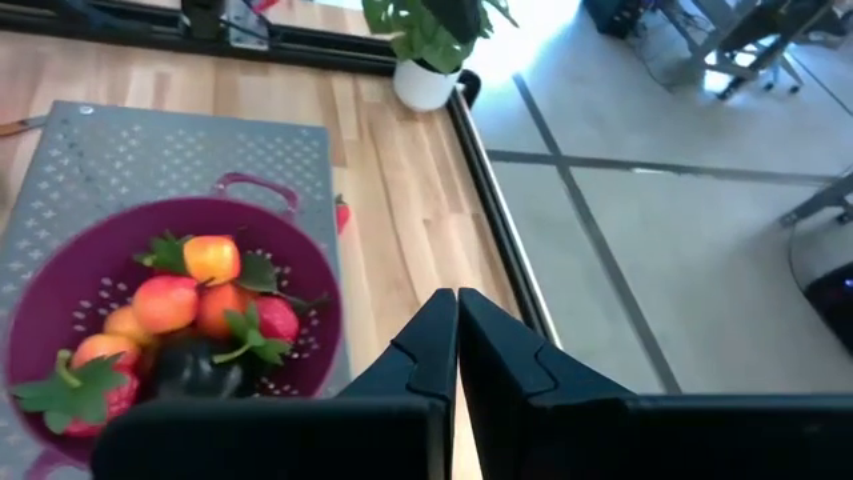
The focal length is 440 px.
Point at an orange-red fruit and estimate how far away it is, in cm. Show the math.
Pixel: (164, 304)
Edges: (132, 305), (197, 305)
Apparent span = 197 - 132 = 65 px
Actual span ≈ 3.3 cm
Distance = focal length * actual span / apparent span = 440 * 3.3 / 65 = 22.3 cm
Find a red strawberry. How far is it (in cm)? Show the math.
Pixel: (280, 320)
Edges: (275, 298), (280, 339)
Apparent span = sqrt((280 - 275)^2 + (339 - 298)^2) = 41 px
Actual span ≈ 2.2 cm
Distance = focal length * actual span / apparent span = 440 * 2.2 / 41 = 23.6 cm
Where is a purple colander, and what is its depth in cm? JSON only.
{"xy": [87, 280], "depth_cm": 23.3}
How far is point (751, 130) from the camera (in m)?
3.183
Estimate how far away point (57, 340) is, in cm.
21.4
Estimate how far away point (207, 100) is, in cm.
57.2
